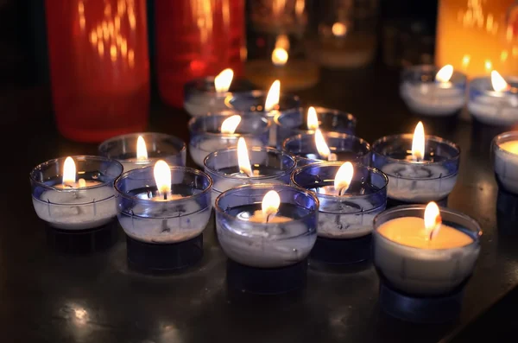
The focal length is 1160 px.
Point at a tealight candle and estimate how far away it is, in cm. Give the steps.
Location: (424, 260)
Opposite edges: (419, 320), (429, 203)
Span in the image = √((429 − 419)² + (320 − 203)²) = 117 px
Real span ≈ 5.8 cm
Distance from the camera = focal length × real span ÷ span in the image = 1160 × 5.8 ÷ 117 = 57.5 cm
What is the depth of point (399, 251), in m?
0.557
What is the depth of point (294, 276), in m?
0.597
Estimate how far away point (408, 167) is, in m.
0.680
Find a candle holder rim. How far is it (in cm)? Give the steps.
Location: (423, 208)
Opposite edges: (372, 222), (482, 232)
Span in the image = √((482 − 372)² + (232 − 222)²) = 110 px
Real span ≈ 5.4 cm
Distance from the camera = focal length × real span ÷ span in the image = 1160 × 5.4 ÷ 110 = 56.9 cm
